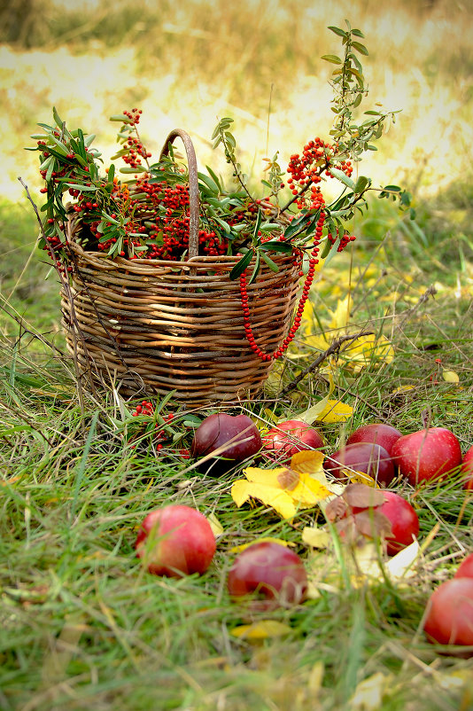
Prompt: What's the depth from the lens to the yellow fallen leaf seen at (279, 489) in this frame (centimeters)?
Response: 101.3 cm

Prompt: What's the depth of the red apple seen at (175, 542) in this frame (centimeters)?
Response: 91.0 cm

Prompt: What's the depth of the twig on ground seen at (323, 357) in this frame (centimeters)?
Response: 121.4 cm

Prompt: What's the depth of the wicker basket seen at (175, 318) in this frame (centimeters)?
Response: 111.7 cm

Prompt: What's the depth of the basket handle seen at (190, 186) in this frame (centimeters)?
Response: 112.5 cm

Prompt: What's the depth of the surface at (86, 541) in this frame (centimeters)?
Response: 92.9 cm

